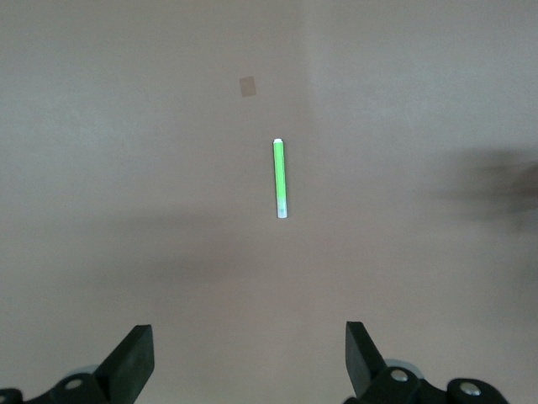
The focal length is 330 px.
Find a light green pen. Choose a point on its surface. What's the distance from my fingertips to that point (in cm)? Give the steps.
Where the fingertips would meet: pixel (251, 328), depth ≈ 16.4 cm
Light green pen: pixel (277, 143), depth ≈ 53.6 cm
Ahead = object depth - fingertip depth = 53.6 - 16.4 = 37.2 cm
Right of the fingertips ≈ 2.0 cm
Down from the fingertips ≈ -16.4 cm
Total distance = √(ahead² + right² + down²) = √(37.2² + 2.0² + (-16.4)²) = 40.7 cm
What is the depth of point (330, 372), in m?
0.611
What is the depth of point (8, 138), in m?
0.562
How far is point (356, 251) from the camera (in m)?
0.569
